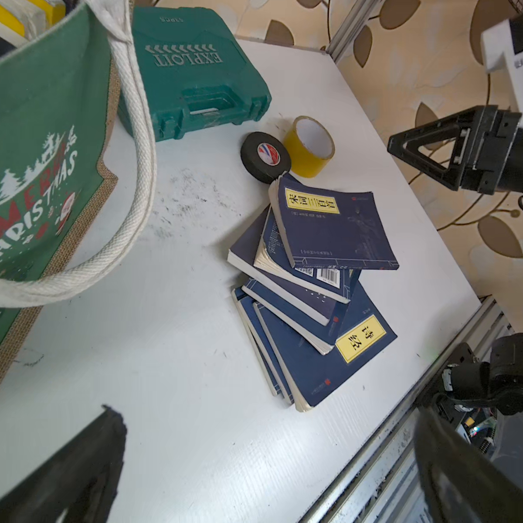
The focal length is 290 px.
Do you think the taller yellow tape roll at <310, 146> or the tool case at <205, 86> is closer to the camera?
the tool case
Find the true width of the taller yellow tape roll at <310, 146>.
around 3.2 inches
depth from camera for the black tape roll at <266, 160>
around 18.7 inches
